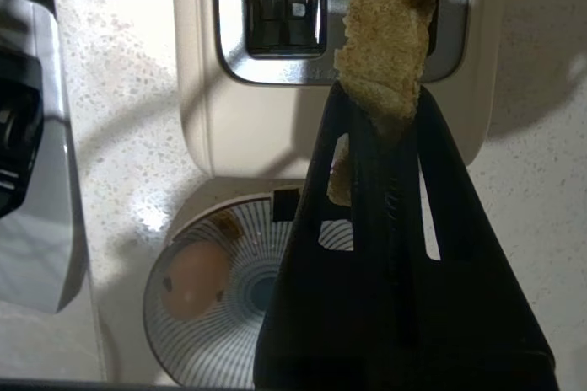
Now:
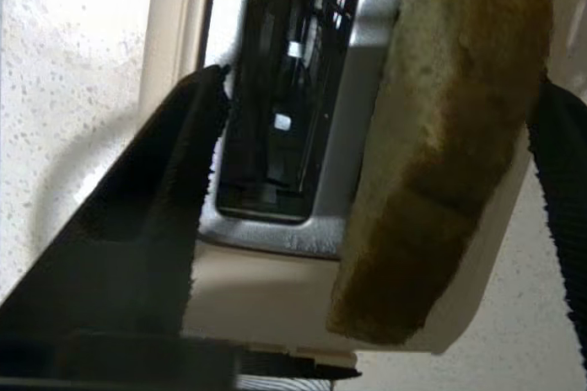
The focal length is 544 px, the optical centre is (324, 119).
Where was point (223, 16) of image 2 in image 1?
out of view
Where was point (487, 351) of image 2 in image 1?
[546, 246]
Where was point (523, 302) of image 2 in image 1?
[570, 190]
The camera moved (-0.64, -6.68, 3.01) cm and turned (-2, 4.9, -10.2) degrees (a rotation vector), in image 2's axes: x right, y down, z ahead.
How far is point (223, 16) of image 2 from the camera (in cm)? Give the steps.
Match in image 1: out of view, so can't triangulate
Estimated depth ~ 14.7 cm
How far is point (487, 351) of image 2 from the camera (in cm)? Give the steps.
Match in image 1: (546, 246)
Lens distortion: small
Without the rotation = (546, 246) rotated by (2, -4.9, 10.2) degrees = (469, 255)
Disparity in y = 255 - 351 = -96 px
Pixels from centre = 255 - 119 = 136 px
Depth = (focal length * move down - pixels from centre * move ahead) / disparity = (544 * (-6.68) - 136 * 3.01) / (-96) = (-3633.92 - 409.36) / (-96) = -4043.28 / (-96) = 42.1 cm
